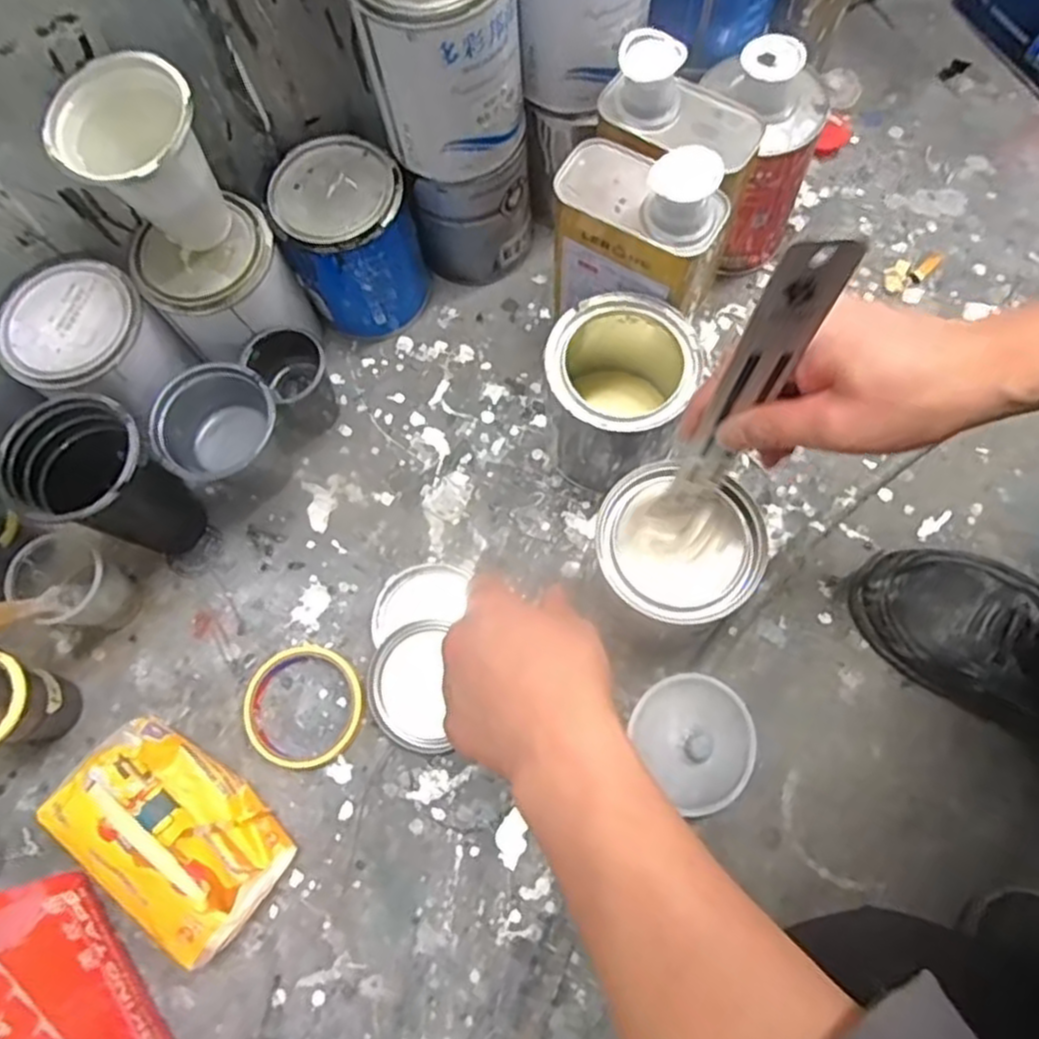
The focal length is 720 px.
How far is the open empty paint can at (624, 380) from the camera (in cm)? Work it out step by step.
Opposite edges: (604, 294), (604, 493)
True size ≈ 15.7 cm
Apparent size = 493 − 294 = 199 px
Depth = focal length × true size ÷ apparent size = 720 × 15.7 ÷ 199 = 56.8 cm
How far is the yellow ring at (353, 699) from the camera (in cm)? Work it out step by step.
Opposite edges: (303, 643), (303, 771)
True size ≈ 9.9 cm
Apparent size = 771 − 643 = 128 px
Depth = focal length × true size ÷ apparent size = 720 × 9.9 ÷ 128 = 55.7 cm
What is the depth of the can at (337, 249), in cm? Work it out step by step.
Opposite edges: (316, 138), (386, 337)
True size ≈ 18.2 cm
Apparent size = √((386 − 316)² + (337 − 138)²) = 211 px
Depth = focal length × true size ÷ apparent size = 720 × 18.2 ÷ 211 = 62.1 cm
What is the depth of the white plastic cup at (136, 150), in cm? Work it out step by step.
Opposite edges: (49, 104), (231, 224)
True size ≈ 15.0 cm
Apparent size = √((231 − 49)² + (224 − 104)²) = 218 px
Depth = focal length × true size ÷ apparent size = 720 × 15.0 ÷ 218 = 49.5 cm
